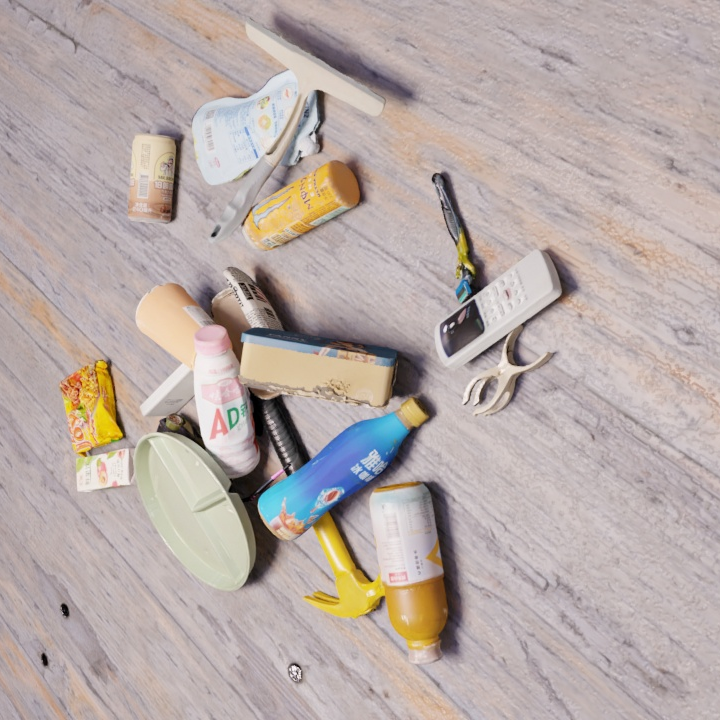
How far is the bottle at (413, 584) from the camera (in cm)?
98.8
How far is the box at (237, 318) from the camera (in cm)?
111.7
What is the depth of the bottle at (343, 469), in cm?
102.4
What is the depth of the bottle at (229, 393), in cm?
110.9
